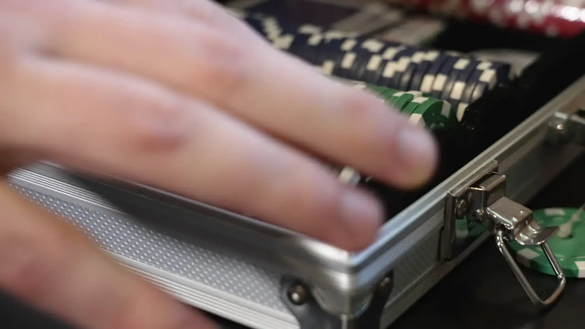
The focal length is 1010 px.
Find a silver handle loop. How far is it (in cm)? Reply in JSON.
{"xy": [523, 277], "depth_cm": 39.2}
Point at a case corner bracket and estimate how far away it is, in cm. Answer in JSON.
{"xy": [326, 318], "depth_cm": 36.0}
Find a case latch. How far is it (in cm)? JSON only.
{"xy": [505, 225], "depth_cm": 39.3}
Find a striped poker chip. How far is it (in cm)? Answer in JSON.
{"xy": [453, 78], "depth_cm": 51.8}
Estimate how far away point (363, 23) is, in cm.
67.6
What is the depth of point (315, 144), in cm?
30.6
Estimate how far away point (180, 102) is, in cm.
29.5
